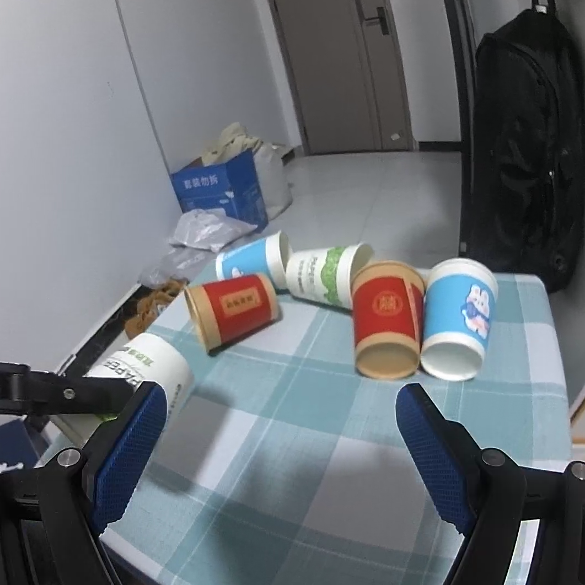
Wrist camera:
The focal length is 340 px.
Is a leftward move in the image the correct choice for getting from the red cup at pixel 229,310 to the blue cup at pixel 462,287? no
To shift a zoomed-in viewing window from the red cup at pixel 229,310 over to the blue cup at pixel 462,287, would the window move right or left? right
